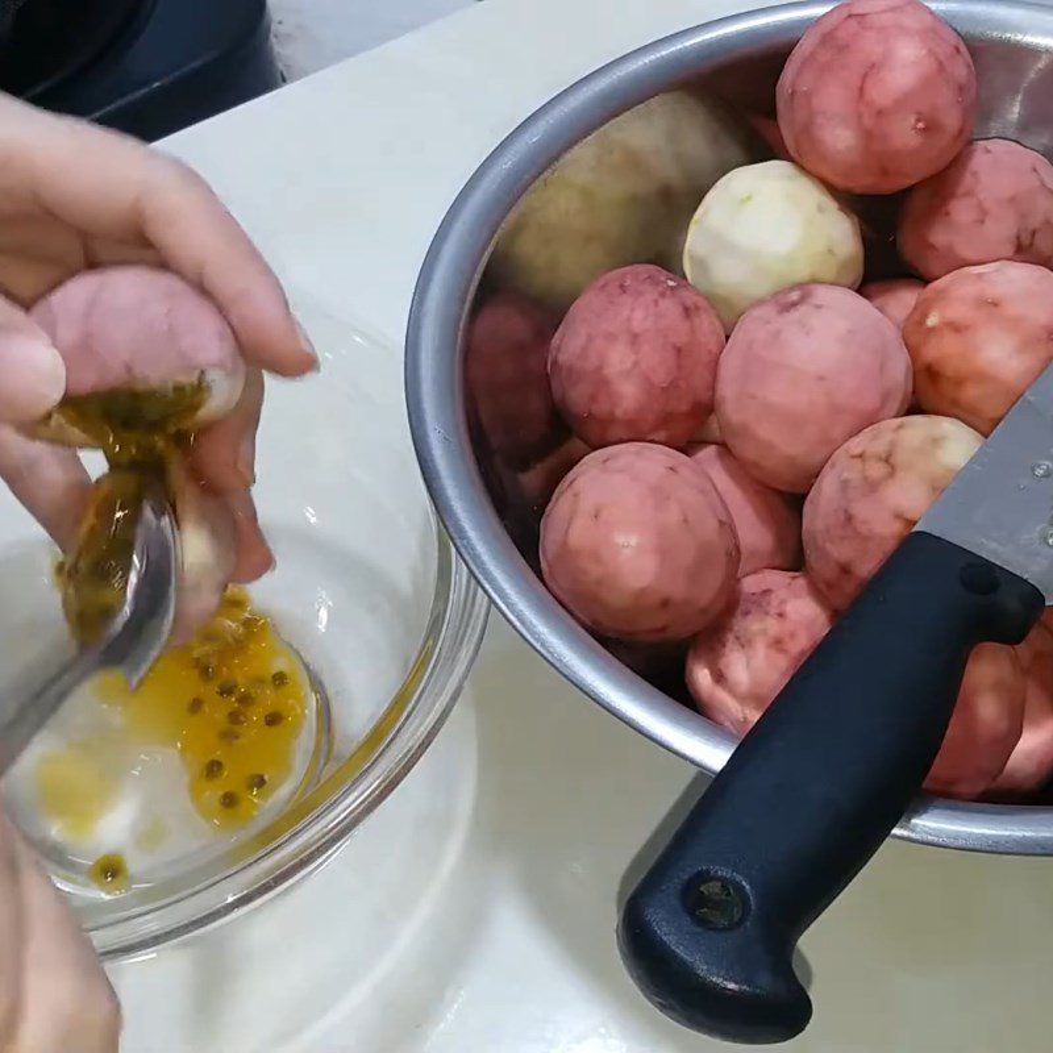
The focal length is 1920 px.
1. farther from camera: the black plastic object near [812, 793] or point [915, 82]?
point [915, 82]
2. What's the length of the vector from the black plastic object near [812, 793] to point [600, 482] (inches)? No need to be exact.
About 5 in, straight-line.
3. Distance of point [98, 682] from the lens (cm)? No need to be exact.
It's 58 cm away.
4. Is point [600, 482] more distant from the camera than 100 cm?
No.
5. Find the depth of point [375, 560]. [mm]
Roughly 628 mm.
